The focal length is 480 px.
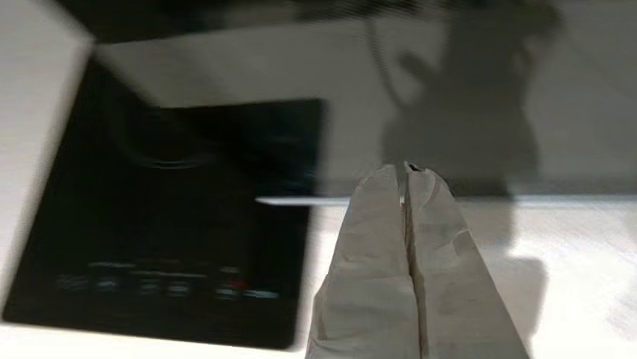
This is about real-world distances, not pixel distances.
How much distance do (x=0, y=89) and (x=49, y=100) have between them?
8.7 cm

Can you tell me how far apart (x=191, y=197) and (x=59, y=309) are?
163 millimetres

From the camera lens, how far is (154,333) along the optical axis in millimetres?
418

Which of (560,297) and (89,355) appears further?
(89,355)

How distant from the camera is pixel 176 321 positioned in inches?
16.34

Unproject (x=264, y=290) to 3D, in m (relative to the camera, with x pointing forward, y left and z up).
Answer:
(0.398, 0.044, -0.092)

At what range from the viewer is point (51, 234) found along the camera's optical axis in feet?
1.640

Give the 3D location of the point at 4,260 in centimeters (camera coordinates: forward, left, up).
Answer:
(50.9, 32.0, -8.3)

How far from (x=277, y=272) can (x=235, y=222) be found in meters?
0.064

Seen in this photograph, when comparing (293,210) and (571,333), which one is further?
(293,210)

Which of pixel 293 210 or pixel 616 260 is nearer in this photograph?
pixel 616 260

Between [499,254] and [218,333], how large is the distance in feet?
0.771

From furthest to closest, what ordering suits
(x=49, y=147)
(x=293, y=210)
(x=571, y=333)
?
1. (x=49, y=147)
2. (x=293, y=210)
3. (x=571, y=333)

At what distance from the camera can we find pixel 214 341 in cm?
39.7

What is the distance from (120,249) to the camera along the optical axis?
463 millimetres

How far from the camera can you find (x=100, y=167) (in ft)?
1.685

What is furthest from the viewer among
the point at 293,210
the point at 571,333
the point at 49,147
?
the point at 49,147

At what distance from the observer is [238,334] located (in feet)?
1.286

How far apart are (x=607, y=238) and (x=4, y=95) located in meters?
0.668

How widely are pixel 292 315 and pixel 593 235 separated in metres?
0.237

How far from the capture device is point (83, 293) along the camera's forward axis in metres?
0.458

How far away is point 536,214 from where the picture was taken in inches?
14.01

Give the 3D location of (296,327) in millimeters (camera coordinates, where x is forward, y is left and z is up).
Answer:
(377, 17, -117)
